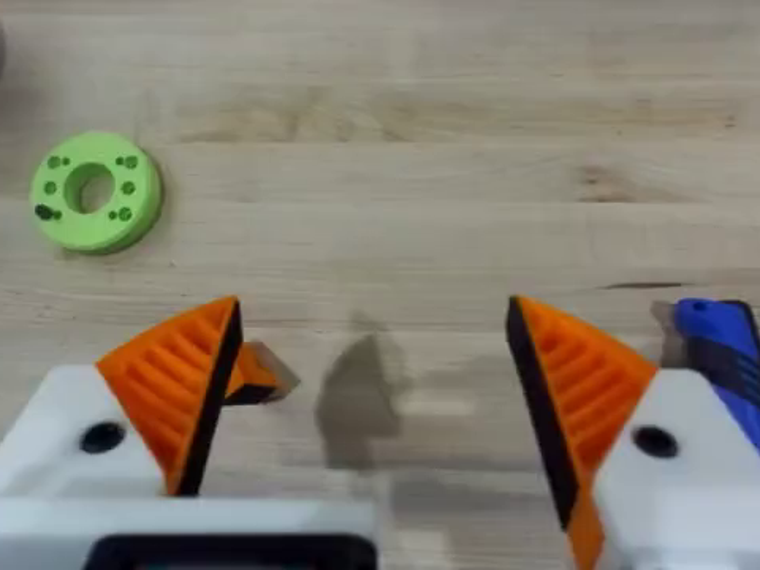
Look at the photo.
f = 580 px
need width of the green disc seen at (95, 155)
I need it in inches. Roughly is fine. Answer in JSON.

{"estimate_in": 4}

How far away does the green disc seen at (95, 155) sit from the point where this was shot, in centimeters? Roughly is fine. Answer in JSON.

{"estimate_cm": 41}

